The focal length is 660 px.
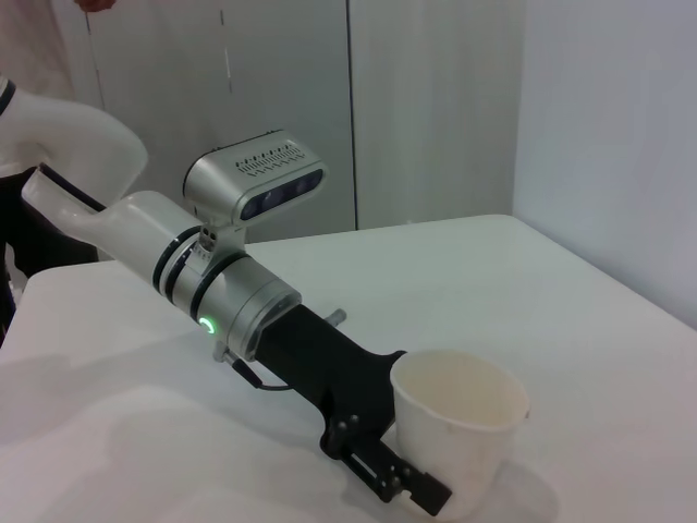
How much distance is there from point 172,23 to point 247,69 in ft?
0.702

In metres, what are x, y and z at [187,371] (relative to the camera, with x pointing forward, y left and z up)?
(0.620, 0.157, -0.101)

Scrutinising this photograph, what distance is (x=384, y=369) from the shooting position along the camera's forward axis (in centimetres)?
43.4

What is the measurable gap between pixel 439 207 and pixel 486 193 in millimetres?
161

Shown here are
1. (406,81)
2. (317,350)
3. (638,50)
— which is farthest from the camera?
(406,81)

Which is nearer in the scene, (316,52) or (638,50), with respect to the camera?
(638,50)

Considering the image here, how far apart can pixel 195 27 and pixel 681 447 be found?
1.538 m

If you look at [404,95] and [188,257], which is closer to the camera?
[188,257]

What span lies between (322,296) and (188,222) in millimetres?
307

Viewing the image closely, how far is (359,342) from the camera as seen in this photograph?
656 mm

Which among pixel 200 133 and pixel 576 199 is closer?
pixel 576 199

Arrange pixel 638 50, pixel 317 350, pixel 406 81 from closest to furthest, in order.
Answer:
pixel 317 350 < pixel 638 50 < pixel 406 81

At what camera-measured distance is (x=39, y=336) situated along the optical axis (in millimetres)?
688

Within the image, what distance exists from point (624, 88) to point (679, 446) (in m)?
0.412

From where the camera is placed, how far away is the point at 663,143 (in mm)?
694

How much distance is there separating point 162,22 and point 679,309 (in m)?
1.445

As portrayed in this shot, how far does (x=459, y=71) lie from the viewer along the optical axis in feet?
4.415

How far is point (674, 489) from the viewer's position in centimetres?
46.1

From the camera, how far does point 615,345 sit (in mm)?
643

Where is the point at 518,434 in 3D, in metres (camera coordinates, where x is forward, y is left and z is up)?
(0.521, -0.128, -0.134)

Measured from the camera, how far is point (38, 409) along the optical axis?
569 millimetres

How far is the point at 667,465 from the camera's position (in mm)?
485

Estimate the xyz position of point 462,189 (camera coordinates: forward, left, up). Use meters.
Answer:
(1.431, -0.231, 0.161)
